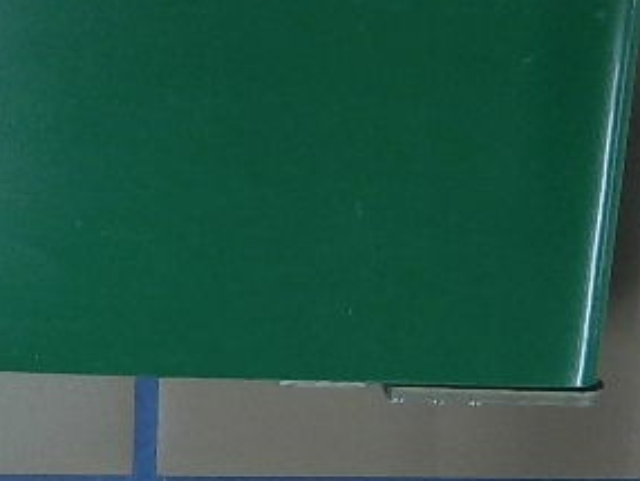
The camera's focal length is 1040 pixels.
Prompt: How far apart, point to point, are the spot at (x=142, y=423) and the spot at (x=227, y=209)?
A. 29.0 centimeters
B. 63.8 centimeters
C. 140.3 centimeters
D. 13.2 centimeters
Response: D. 13.2 centimeters

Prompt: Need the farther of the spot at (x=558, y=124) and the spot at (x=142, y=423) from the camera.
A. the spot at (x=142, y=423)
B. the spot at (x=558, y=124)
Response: A. the spot at (x=142, y=423)

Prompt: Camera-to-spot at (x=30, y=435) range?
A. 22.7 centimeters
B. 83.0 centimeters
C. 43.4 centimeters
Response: C. 43.4 centimeters

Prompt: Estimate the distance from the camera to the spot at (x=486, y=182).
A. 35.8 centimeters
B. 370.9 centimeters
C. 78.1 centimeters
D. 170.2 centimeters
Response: A. 35.8 centimeters

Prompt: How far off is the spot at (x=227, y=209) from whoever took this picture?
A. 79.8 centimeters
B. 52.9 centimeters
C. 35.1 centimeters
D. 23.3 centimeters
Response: C. 35.1 centimeters

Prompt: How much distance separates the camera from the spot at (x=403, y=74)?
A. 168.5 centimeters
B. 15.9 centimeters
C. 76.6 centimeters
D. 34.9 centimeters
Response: D. 34.9 centimeters

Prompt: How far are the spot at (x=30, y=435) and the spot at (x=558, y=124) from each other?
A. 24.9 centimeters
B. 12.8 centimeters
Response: A. 24.9 centimeters

